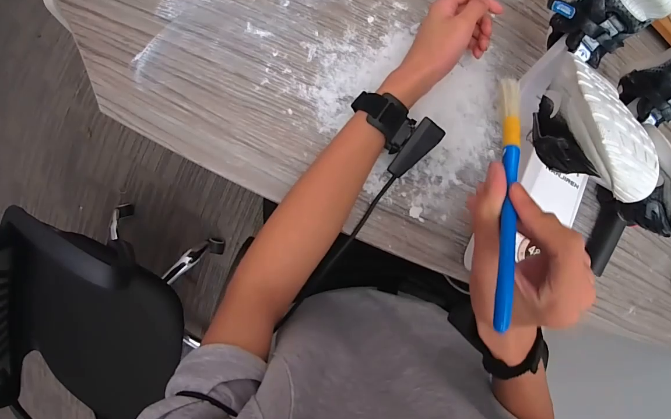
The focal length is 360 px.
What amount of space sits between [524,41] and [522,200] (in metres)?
0.340

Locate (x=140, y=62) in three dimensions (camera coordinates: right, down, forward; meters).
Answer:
(-0.252, -0.172, 0.370)

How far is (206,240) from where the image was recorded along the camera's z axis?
1095 mm

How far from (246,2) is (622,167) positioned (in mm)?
421

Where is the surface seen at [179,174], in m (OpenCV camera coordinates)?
(-0.544, -0.111, 1.151)

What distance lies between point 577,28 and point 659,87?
5.13 inches

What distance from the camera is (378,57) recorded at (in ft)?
1.280

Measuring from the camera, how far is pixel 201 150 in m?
0.381

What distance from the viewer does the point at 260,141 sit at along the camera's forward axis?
384 mm

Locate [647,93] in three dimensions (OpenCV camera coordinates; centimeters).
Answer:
(34.3, -13.1, 27.1)

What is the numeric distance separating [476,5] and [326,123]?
0.699ft

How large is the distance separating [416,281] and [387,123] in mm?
332

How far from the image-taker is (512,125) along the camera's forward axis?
0.682 ft

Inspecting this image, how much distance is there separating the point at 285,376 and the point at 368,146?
0.220 metres

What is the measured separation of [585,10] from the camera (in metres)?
0.242

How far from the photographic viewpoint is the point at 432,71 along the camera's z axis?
320 mm

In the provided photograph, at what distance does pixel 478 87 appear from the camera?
40.1cm

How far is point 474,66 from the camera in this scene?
1.309 ft
